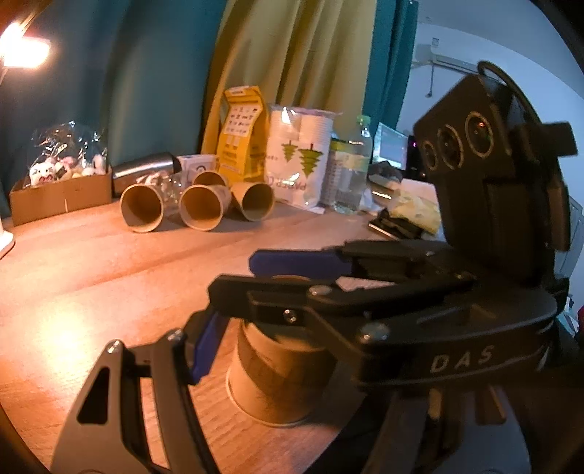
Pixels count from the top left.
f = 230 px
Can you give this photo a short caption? A black robotic gripper holds a brown cup over a wooden table with more cups lying on their sides behind it.
the spot at pixel (190, 380) further than 1.2 inches from cam
Answer in JSON. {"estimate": true}
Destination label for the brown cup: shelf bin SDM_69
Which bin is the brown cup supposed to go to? Shelf bin SDM_69
How far off is the brown paper cup located at (272, 379) from whoever took this picture, in inches? Answer in JSON. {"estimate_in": 3.5}
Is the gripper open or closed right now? The gripper is closed around a brown cup.
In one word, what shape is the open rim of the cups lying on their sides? Round
